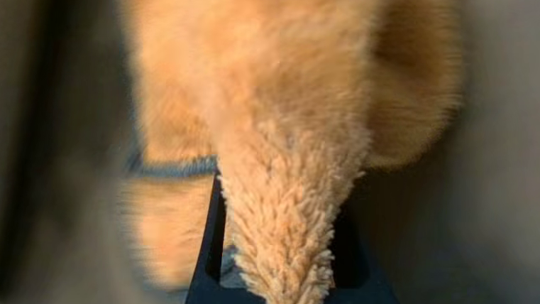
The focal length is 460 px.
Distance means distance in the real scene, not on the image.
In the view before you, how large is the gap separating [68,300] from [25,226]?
0.183 feet

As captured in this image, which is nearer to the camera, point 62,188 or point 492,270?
point 492,270

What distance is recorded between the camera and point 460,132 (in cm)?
11.2

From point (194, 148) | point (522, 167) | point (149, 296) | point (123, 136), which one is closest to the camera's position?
point (522, 167)

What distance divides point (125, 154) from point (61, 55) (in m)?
0.054

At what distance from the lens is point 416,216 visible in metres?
0.128

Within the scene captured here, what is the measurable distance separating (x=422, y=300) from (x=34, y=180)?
0.216m

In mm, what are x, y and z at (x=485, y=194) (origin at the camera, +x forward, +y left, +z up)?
(114, -53, -11)

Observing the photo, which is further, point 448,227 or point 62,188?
point 62,188

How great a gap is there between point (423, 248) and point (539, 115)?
48mm

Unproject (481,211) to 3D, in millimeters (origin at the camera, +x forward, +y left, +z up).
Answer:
(116, -53, -15)

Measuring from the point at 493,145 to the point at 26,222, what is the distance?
274 millimetres

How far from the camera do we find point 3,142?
0.649 ft

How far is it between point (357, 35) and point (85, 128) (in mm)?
152

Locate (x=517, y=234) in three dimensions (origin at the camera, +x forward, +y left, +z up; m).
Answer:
(0.113, -0.060, -0.020)

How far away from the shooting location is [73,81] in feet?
0.639

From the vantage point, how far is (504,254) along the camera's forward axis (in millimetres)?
117

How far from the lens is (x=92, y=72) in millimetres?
185

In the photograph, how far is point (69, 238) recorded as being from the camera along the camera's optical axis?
24.9cm

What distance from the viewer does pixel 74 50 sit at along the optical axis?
0.187 meters

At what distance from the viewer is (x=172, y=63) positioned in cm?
12.3

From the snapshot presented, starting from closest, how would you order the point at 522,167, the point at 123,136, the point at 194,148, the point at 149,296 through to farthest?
the point at 522,167 → the point at 194,148 → the point at 123,136 → the point at 149,296
